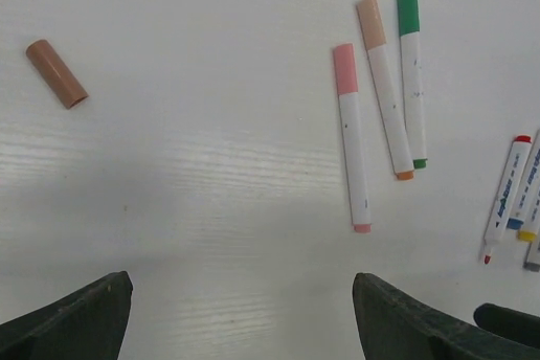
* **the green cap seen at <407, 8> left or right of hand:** Right
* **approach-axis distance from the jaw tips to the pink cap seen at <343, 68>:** 16.5 centimeters
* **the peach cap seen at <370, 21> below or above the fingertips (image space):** Above
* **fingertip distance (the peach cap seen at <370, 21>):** 20.8 centimeters
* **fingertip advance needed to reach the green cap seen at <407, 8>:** 21.0 centimeters
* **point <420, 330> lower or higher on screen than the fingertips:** Lower
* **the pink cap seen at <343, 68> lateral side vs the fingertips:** Right
